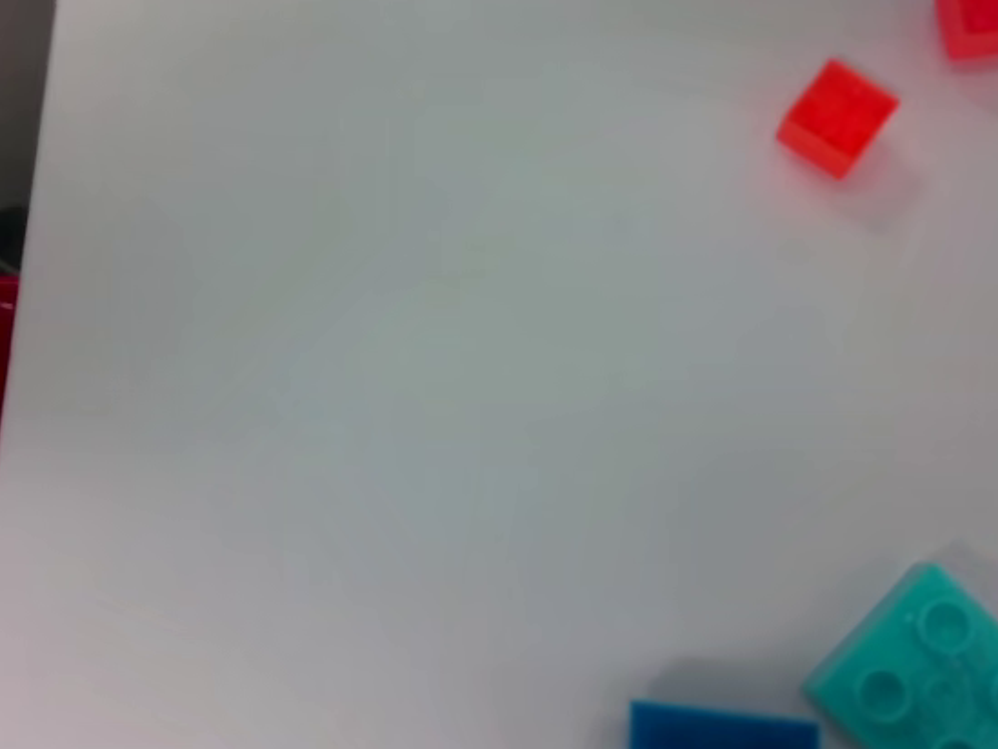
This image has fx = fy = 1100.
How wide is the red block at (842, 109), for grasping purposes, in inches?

Around 0.6 inches across.

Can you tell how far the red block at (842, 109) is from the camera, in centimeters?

Approximately 21.4 centimeters.

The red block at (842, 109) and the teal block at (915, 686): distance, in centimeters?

roughly 10.7 centimeters

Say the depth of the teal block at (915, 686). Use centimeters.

19.4 centimeters from the camera.

